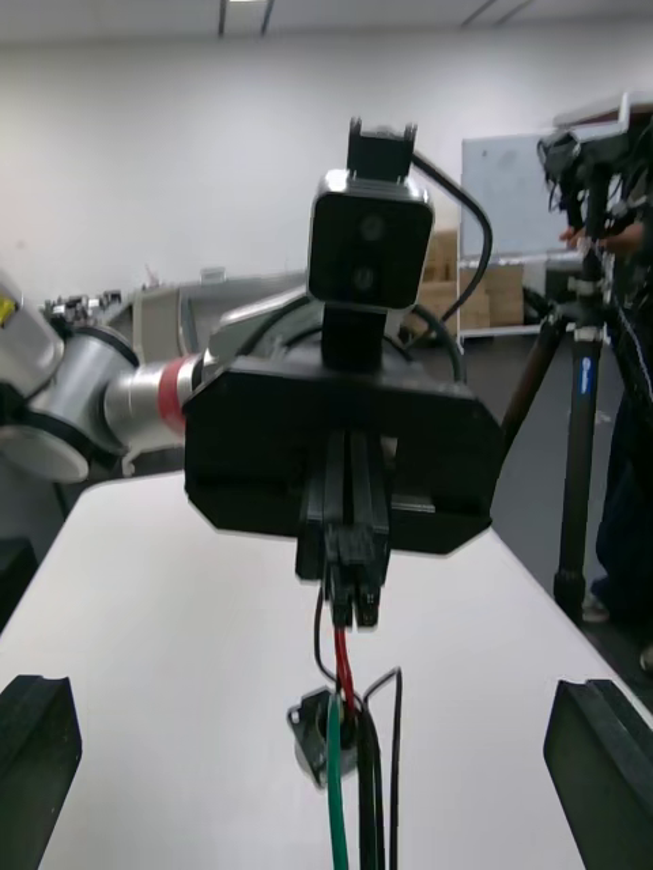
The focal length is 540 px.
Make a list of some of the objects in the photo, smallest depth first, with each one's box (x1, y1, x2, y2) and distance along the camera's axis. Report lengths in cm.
1. black tripod: [502, 163, 614, 624]; 89.8 cm
2. whiteboard: [460, 135, 566, 258]; 423.1 cm
3. cardboard box: [460, 266, 524, 326]; 459.6 cm
4. cardboard box: [423, 230, 458, 284]; 460.6 cm

